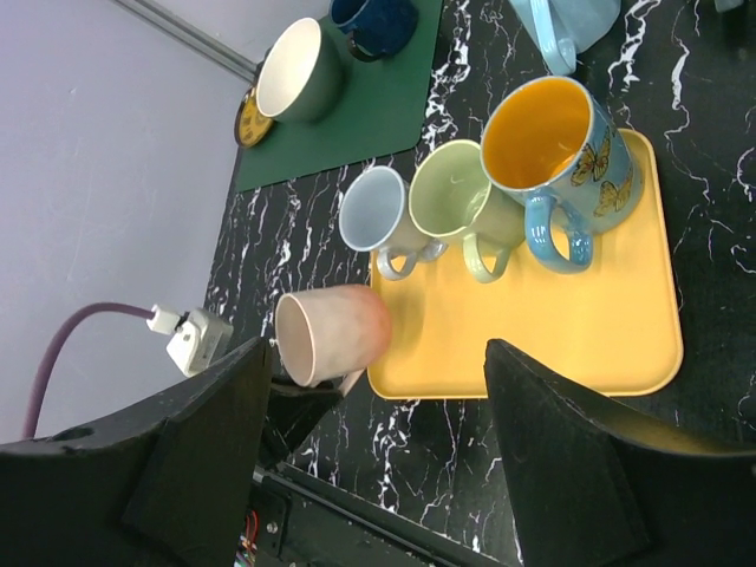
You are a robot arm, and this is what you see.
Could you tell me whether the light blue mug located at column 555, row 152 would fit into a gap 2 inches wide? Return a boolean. False
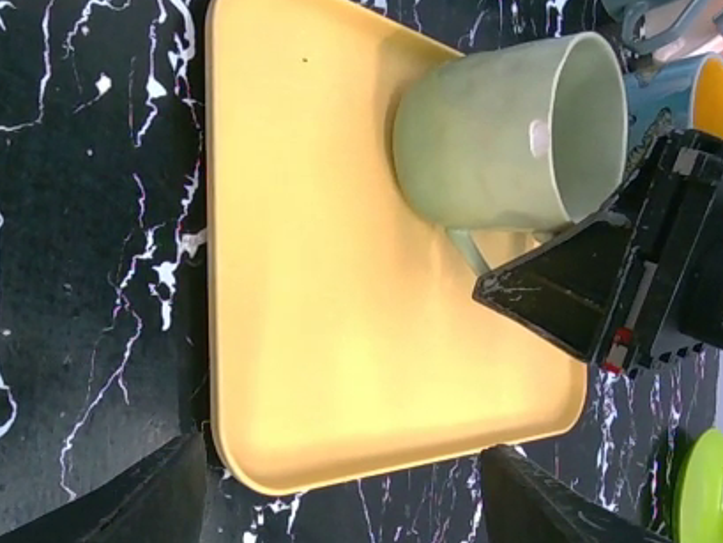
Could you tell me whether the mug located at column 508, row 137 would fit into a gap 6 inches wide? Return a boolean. True
